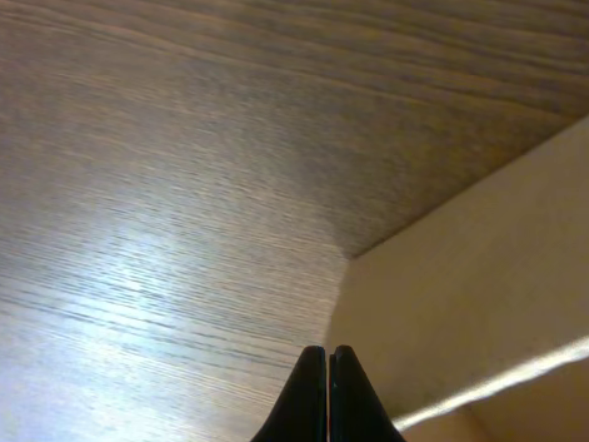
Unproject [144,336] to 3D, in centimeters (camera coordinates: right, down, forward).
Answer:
(-8.8, 6.8, 24.9)

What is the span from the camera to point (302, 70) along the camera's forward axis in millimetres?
166

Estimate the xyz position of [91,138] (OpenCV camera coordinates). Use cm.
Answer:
(-9.8, -4.0, 20.8)

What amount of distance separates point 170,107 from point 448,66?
121mm

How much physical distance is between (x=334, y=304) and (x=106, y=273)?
13.1 cm

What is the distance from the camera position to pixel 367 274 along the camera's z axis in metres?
0.167

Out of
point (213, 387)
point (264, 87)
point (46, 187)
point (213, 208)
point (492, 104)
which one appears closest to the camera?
point (492, 104)

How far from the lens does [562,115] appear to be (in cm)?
14.3

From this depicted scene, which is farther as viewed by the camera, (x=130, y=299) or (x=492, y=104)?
(x=130, y=299)

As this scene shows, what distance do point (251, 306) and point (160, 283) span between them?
0.053 m

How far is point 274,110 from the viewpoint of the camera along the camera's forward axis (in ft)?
0.576

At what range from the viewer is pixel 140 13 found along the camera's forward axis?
6.97 inches

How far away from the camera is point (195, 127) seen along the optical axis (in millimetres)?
189

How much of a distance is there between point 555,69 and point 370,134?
72 millimetres

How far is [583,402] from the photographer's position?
0.592 feet

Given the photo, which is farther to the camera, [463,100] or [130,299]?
[130,299]

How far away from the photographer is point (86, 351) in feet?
0.884

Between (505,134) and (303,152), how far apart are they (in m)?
0.083

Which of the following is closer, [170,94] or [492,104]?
[492,104]

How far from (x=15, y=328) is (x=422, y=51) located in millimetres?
295

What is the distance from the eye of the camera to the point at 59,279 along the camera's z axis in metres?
0.251

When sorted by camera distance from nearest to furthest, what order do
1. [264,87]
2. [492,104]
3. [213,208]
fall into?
[492,104] → [264,87] → [213,208]

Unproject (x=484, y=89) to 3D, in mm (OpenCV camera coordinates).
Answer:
(73, -50, 148)
